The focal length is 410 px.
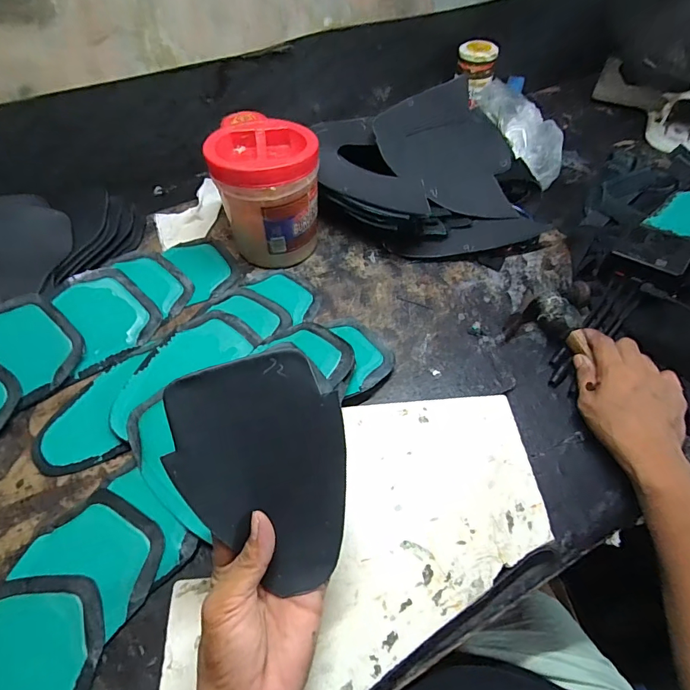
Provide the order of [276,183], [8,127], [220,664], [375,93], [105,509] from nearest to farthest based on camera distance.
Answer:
[220,664] < [105,509] < [276,183] < [8,127] < [375,93]

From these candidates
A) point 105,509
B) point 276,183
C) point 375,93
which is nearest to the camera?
point 105,509

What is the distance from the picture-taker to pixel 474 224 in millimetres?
542

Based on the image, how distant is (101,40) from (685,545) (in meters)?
0.752

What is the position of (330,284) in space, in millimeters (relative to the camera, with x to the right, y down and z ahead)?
(-18, -76, 516)

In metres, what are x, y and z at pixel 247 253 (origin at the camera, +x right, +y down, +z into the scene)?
(-0.124, -0.117, 0.528)

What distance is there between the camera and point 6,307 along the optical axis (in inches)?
17.32

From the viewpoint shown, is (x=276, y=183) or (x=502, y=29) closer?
(x=276, y=183)

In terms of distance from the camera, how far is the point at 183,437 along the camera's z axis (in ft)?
0.788

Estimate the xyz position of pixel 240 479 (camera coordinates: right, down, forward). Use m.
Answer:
(-0.065, 0.084, 0.259)

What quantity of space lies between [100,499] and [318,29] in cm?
63.3

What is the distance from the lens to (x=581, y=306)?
18.73 inches

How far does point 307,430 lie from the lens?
263mm

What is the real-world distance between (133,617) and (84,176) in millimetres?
547

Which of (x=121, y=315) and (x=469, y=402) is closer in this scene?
(x=469, y=402)

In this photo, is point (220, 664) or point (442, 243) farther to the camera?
point (442, 243)

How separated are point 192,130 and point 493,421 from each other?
1.820 ft

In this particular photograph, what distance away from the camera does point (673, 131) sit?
672 millimetres

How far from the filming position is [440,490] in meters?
0.351

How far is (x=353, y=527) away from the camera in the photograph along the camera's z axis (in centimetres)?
33.6

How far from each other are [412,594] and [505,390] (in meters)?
0.219

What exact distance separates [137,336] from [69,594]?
0.252 metres

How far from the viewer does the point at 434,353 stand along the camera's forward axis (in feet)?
1.498
